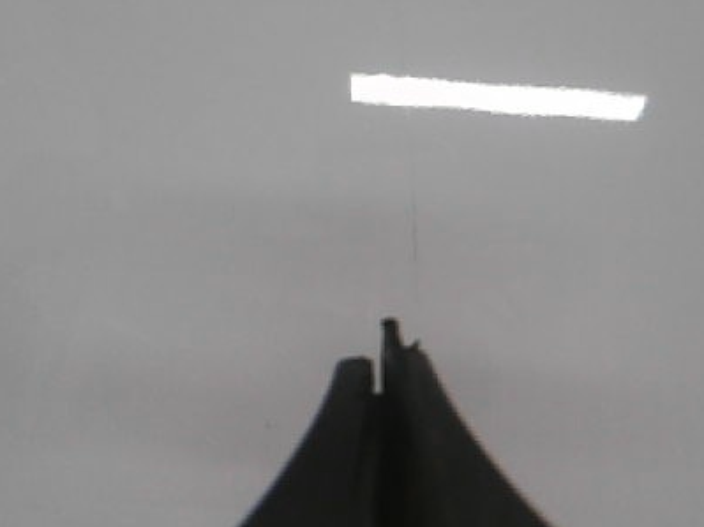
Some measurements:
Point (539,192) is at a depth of twelve inches.
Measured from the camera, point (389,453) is four inches away.
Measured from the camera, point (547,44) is twelve inches away.
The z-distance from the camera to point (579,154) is twelve inches.
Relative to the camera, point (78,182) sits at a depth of twelve inches.
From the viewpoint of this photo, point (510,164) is twelve inches away.
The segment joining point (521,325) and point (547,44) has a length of four inches.
